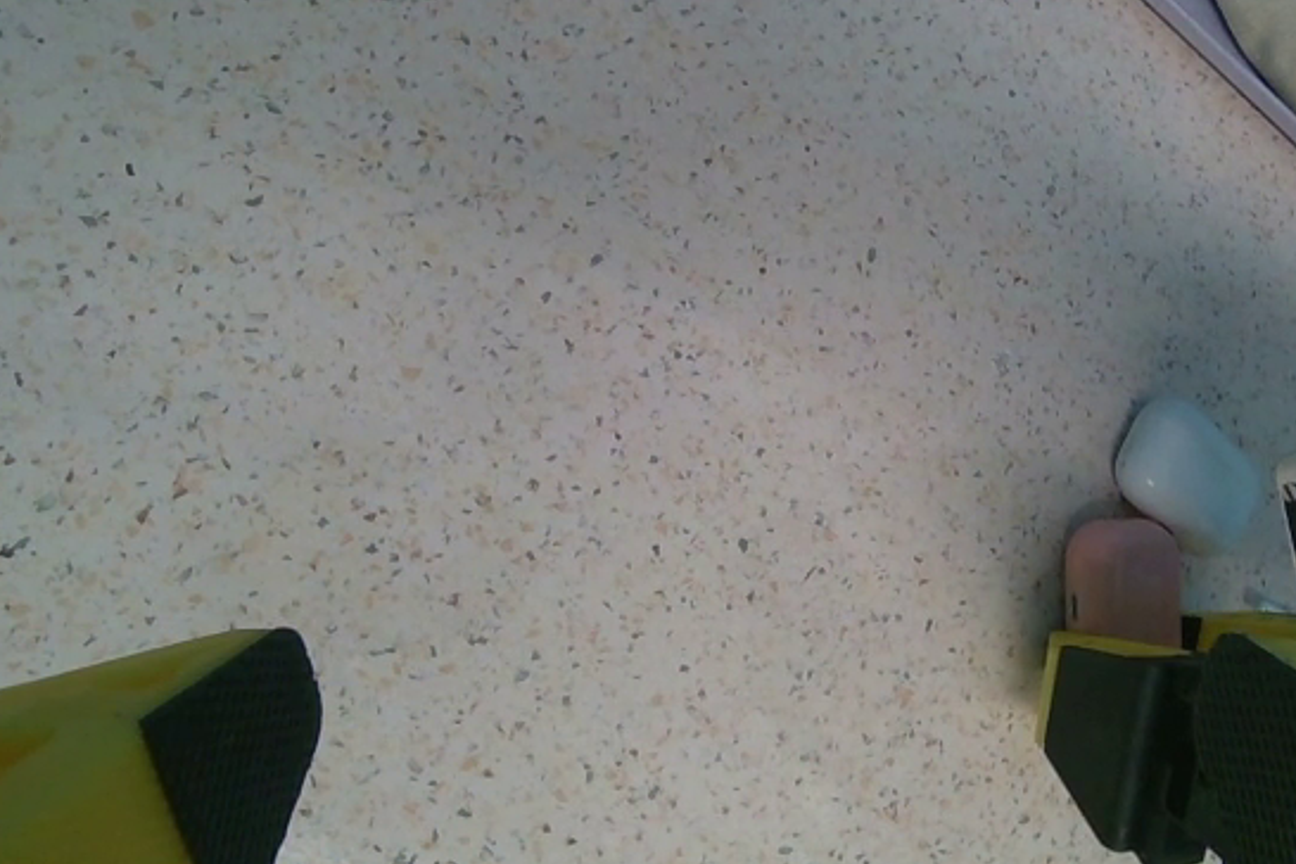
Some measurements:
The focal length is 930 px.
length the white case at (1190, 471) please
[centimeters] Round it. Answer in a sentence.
At full length, the white case at (1190, 471) measures close to 6 centimeters.
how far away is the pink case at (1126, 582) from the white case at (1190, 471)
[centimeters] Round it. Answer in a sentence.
The white case at (1190, 471) and the pink case at (1126, 582) sit about 5 centimeters from each other.
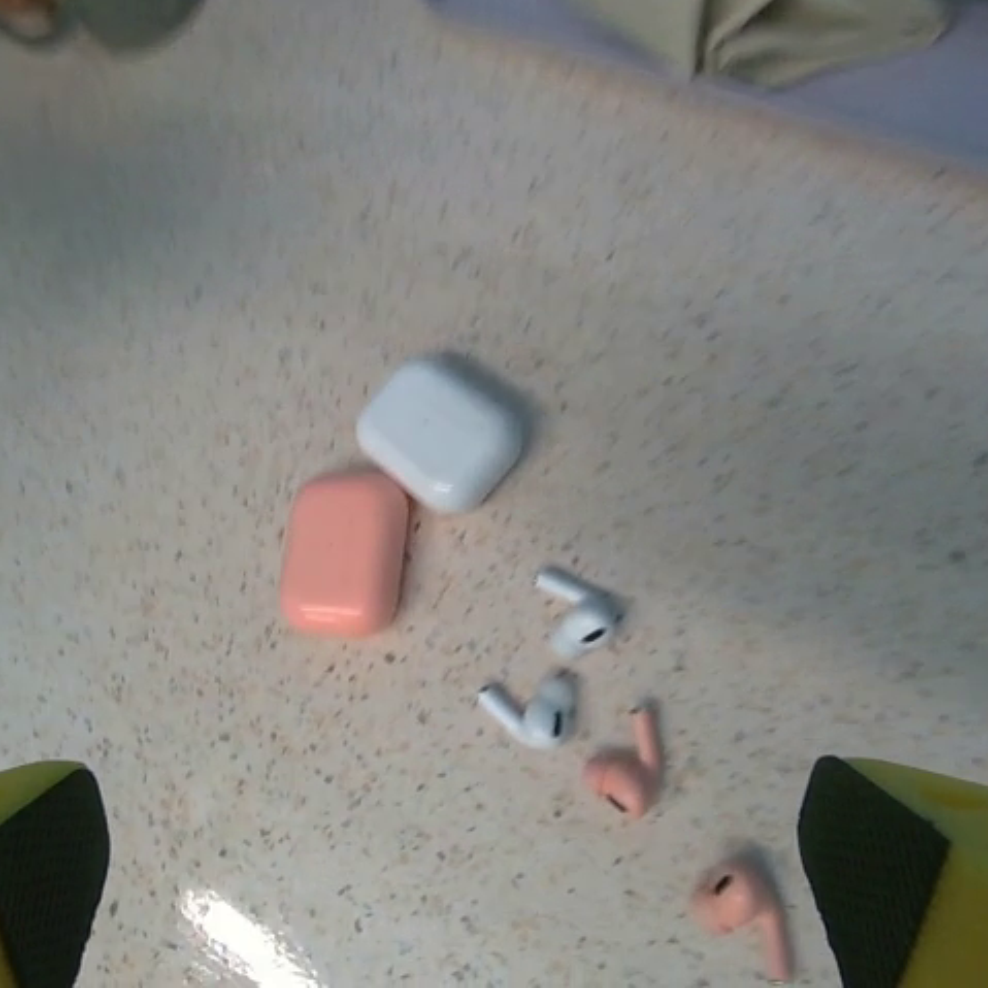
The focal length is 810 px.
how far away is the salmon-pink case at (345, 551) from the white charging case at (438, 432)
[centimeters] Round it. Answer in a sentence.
The white charging case at (438, 432) and the salmon-pink case at (345, 551) sit about 5 centimeters from each other.
